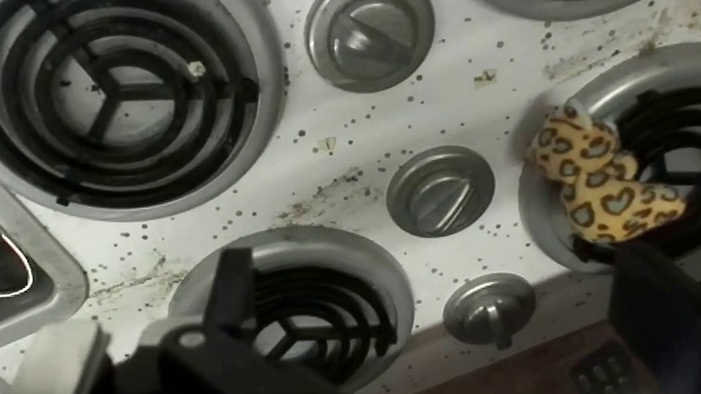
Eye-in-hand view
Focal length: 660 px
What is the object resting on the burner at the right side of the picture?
It is a soft-looking toy with a leopard-print pattern.
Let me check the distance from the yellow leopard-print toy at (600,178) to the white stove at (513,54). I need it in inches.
2.5
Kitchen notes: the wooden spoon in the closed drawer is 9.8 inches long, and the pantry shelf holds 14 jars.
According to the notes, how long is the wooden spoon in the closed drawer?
The notes say the wooden spoon is 9.8 inches long.
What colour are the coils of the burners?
Black
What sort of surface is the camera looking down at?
It is looking down at a speckled, stained stovetop with coil burners.
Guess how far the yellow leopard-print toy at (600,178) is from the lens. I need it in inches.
11.0
